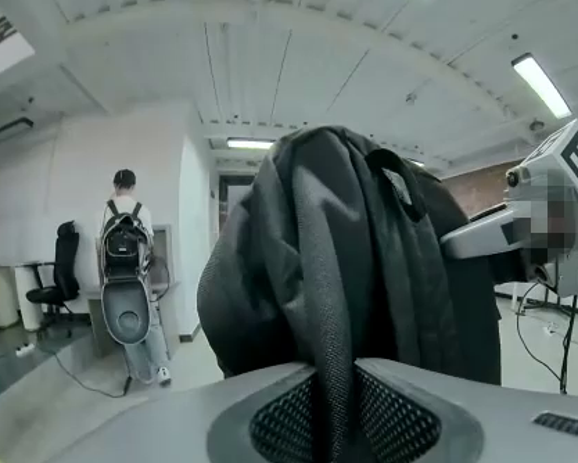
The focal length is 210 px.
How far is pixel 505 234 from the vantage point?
109 mm

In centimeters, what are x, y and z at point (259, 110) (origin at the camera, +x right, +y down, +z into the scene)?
(-44.7, -164.2, 275.2)

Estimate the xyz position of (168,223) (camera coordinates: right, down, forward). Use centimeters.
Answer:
(-129.5, -9.9, 221.8)

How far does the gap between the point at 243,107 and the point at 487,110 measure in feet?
10.031

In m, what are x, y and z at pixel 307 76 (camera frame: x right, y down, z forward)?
(0.115, -1.690, 2.061)

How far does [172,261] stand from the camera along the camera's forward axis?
218.0 cm

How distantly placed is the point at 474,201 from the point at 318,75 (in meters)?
3.666

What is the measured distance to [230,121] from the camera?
3013 millimetres

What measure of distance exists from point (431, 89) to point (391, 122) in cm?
89.8

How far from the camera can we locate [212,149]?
3.877 m

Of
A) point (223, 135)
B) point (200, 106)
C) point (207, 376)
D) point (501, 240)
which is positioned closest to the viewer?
point (501, 240)

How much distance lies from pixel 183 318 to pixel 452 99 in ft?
13.463

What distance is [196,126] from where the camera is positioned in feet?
8.941

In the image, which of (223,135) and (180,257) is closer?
(180,257)

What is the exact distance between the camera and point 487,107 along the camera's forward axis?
5.151ft

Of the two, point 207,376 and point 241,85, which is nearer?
point 207,376

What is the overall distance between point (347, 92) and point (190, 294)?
3.033 m

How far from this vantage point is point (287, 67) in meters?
1.925

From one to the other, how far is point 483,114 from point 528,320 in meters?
2.974

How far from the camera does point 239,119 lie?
2985 mm

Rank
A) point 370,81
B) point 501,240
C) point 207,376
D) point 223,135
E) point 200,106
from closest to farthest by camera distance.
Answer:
point 501,240 < point 207,376 < point 370,81 < point 200,106 < point 223,135

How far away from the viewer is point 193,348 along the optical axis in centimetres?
206.2
